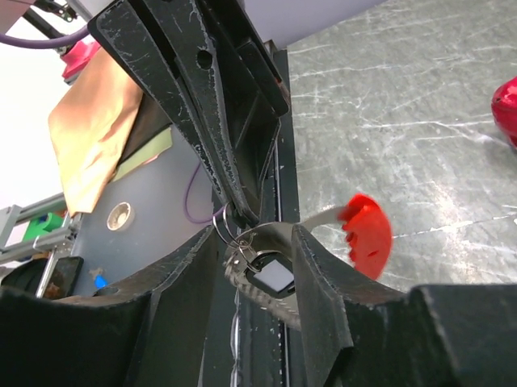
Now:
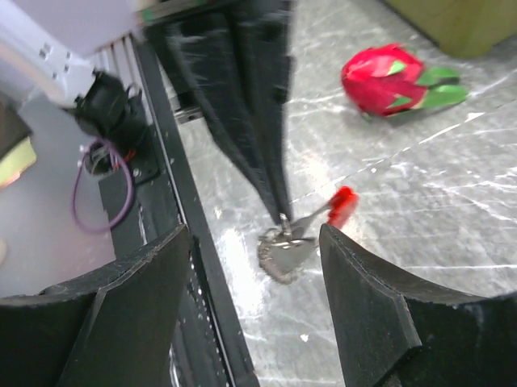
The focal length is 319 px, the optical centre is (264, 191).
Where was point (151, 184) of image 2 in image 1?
[257, 185]
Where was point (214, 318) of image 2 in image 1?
[285, 336]
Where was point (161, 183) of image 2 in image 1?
[267, 186]
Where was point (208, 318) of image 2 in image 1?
[279, 335]
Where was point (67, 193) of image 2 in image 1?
[187, 179]
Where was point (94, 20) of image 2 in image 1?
hidden
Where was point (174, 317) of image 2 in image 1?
on the gripper
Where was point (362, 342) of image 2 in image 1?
on the gripper
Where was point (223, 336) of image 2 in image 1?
[290, 359]
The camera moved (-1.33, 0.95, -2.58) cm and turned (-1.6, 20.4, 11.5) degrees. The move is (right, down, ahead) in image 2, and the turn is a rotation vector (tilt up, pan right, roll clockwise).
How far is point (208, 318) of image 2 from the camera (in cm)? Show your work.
Same point in image 1: (279, 335)
Lens distortion: small
Without the rotation = (279, 335) rotated by (1.6, -20.4, -11.5) degrees = (193, 334)
Disparity in y = 334 - 318 = 16 px
Pixels from centre = 334 - 191 = 143 px
Depth = (focal length · move down - pixels from centre · move ahead) / disparity = (319 · 0.95 - 143 · (-2.58)) / 16 = (303.05 - (-368.94)) / 16 = 671.99 / 16 = 42.0 cm
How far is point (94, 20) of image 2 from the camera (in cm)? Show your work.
Same point in image 1: hidden, so can't triangulate
Depth by eye ≈ 66.6 cm
